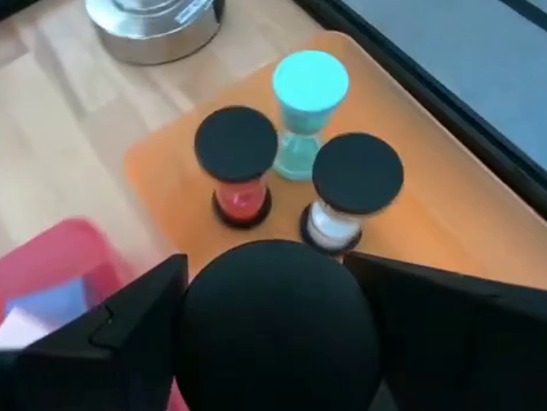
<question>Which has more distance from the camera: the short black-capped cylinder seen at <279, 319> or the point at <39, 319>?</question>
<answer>The point at <39, 319> is the more distant one.</answer>
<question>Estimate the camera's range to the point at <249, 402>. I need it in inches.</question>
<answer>Somewhere near 3.0 inches.</answer>
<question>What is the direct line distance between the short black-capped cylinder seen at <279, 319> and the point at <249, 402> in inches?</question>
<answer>Just about 0.7 inches.</answer>
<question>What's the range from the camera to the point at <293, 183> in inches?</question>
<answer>That's 12.3 inches.</answer>
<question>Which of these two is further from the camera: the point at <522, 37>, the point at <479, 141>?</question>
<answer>The point at <522, 37> is further away.</answer>
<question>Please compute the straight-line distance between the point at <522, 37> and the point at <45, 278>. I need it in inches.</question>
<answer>Around 66.6 inches.</answer>
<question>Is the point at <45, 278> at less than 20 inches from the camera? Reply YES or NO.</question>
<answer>YES</answer>
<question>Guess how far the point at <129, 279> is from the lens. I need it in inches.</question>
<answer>Roughly 11.1 inches.</answer>
